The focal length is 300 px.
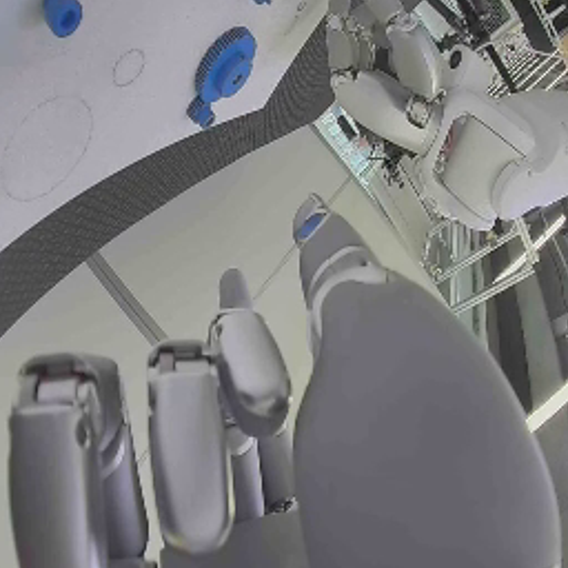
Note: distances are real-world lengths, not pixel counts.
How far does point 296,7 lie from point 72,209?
257mm

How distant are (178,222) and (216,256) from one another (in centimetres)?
17.0

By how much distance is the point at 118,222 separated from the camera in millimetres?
323

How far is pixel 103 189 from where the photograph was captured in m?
0.248

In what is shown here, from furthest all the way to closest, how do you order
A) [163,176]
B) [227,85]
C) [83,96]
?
[163,176]
[227,85]
[83,96]

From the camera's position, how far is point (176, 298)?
3.462 feet

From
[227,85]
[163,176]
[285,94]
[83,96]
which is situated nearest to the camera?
[83,96]

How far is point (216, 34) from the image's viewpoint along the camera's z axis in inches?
8.32

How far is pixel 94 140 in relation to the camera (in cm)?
19.1

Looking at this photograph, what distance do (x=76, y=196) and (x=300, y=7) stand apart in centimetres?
25.3

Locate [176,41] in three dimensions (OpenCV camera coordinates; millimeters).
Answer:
(-78, -140, 184)

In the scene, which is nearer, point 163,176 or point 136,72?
point 136,72

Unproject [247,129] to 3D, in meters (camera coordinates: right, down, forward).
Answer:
(-0.060, -0.197, 0.457)

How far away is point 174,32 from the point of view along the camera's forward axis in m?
0.175

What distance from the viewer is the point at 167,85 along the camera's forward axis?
0.216 meters

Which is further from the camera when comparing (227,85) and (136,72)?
(227,85)

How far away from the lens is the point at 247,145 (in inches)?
20.55

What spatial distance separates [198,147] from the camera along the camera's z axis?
1.194 ft

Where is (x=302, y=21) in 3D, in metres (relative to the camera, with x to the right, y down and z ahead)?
(0.016, -0.237, 0.291)

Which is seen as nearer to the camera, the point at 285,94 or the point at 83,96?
the point at 83,96

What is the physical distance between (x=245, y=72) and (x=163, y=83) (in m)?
0.078

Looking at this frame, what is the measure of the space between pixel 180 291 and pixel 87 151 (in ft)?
2.970

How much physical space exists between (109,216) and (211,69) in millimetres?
163
